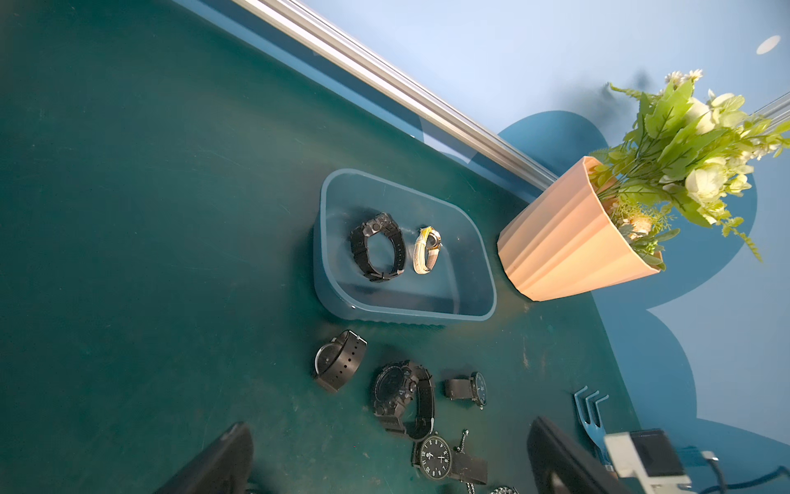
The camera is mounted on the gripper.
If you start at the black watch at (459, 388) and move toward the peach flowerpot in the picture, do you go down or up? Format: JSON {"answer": "up"}
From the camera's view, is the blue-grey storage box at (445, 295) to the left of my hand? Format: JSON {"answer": false}
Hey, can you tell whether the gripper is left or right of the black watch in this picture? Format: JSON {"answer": "left"}
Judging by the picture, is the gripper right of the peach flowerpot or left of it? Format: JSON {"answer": "left"}
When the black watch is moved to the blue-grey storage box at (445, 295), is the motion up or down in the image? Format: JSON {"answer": "up"}
